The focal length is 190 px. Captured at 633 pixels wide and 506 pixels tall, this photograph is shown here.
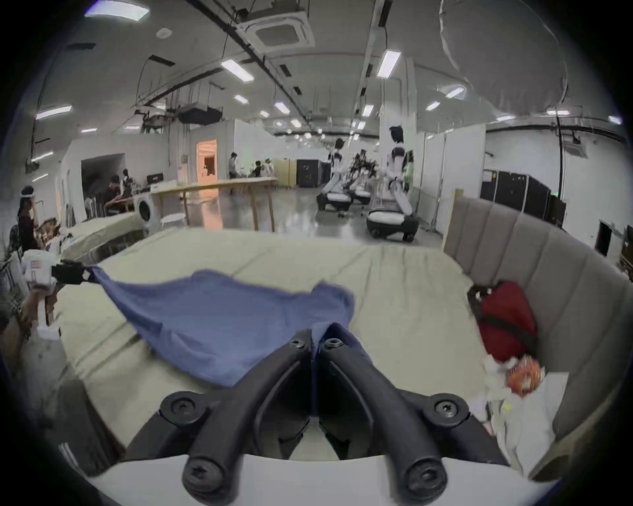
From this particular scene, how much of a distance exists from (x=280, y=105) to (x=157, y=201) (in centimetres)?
602.4

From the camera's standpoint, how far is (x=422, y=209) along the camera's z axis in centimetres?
333.5

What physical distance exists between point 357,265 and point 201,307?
59.0 centimetres

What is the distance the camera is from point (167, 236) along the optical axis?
3.378 feet

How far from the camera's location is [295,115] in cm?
632.3

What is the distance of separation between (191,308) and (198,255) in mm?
417

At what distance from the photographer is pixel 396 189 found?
2.21 meters

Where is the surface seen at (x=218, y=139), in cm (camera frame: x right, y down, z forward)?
(-372.5, -434.3, 562.4)

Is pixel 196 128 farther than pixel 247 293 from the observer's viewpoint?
Yes

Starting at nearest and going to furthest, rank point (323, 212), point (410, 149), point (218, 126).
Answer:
point (410, 149) < point (323, 212) < point (218, 126)

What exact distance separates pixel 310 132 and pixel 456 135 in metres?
6.20

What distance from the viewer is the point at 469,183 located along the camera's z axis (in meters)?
1.80

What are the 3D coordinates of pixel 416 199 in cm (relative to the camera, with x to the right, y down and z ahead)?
(220.7, -119.5, 364.4)

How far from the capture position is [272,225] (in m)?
2.60

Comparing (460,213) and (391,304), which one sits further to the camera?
(460,213)

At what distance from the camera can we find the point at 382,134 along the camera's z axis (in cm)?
469.9

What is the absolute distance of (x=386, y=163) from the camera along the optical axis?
2.17m

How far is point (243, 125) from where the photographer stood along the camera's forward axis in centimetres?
577.6

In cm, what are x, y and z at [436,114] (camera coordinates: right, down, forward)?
(467.1, -541.6, 494.9)

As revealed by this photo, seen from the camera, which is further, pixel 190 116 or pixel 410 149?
pixel 190 116

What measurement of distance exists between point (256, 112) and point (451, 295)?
8693mm

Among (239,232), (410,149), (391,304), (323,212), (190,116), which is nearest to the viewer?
(391,304)

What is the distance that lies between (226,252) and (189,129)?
842.0 centimetres
